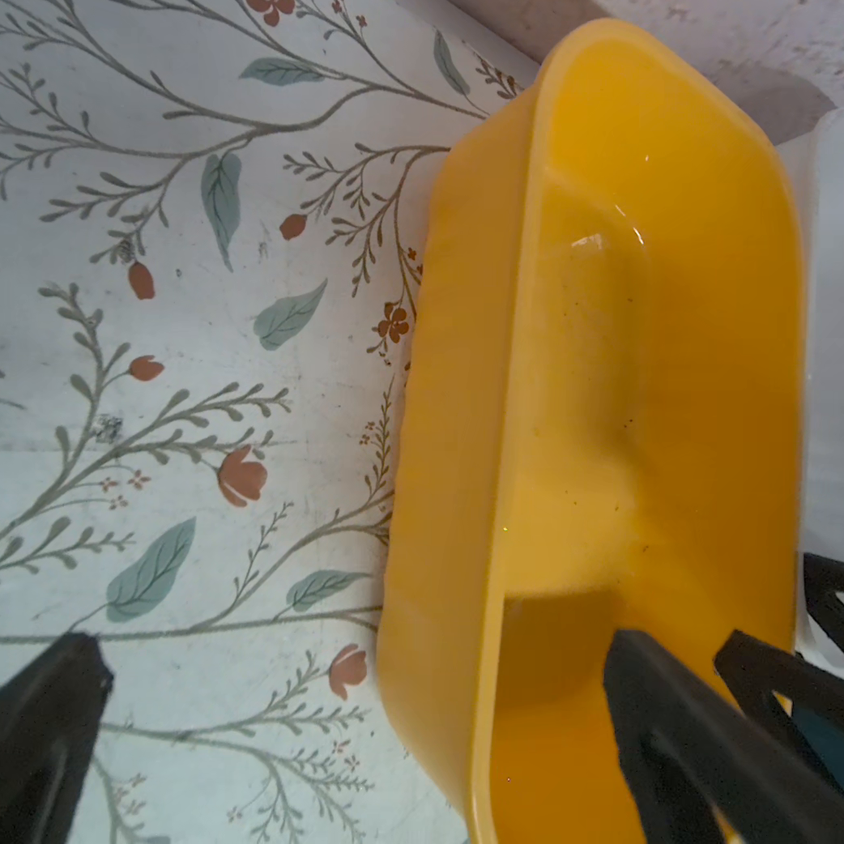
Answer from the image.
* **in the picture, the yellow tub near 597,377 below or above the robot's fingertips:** Above.
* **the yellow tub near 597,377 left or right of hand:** Right.
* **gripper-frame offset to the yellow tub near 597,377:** Right 4.0 inches, down 1.1 inches, forward 5.8 inches.
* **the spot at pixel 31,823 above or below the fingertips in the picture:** Below.
